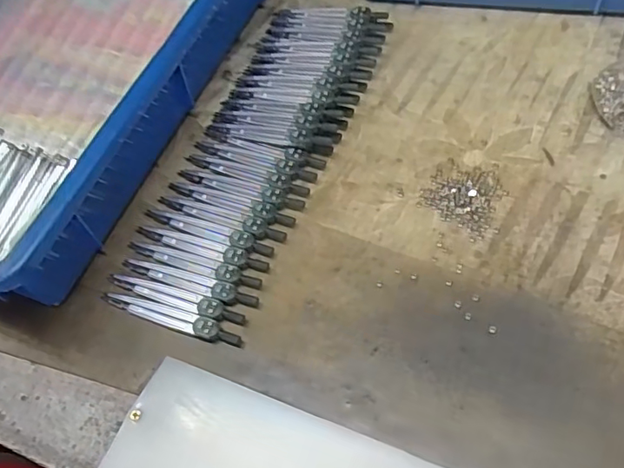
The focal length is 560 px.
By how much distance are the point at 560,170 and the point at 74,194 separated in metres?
0.34

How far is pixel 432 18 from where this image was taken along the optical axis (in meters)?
0.51

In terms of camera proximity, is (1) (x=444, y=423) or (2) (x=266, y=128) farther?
(2) (x=266, y=128)

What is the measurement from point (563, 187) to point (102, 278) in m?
0.34

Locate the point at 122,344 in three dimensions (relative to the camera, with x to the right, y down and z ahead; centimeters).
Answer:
(-13.2, 7.8, 38.3)

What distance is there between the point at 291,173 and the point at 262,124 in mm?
54

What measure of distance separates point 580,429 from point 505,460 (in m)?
0.05

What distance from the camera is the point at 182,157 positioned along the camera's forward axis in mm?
462

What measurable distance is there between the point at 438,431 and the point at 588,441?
8.4 cm

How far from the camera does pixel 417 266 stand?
389 mm

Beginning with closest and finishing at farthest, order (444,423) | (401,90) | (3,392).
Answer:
1. (444,423)
2. (3,392)
3. (401,90)

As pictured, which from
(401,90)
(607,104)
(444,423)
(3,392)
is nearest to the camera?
(444,423)

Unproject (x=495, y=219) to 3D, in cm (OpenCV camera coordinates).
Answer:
(13.0, -0.9, 40.2)

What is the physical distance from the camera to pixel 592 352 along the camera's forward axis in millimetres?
344

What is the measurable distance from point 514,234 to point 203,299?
0.22 metres

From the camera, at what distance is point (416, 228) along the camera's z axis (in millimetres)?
406

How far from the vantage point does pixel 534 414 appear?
328 millimetres

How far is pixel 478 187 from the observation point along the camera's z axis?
1.367 feet

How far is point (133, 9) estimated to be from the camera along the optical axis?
0.55 meters

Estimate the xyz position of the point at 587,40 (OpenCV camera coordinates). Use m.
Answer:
(0.225, -0.157, 0.477)

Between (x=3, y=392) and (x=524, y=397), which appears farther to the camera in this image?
(x=3, y=392)

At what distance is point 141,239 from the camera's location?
42.3cm

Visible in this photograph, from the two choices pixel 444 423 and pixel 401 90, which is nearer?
pixel 444 423
